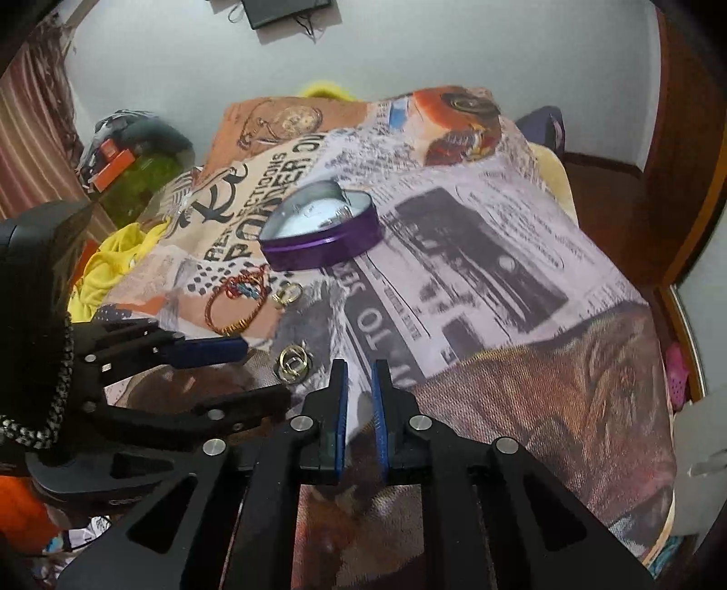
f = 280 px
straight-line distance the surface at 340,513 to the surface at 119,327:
6.9 inches
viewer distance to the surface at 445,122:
19.5 inches
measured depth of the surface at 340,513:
4.1 inches
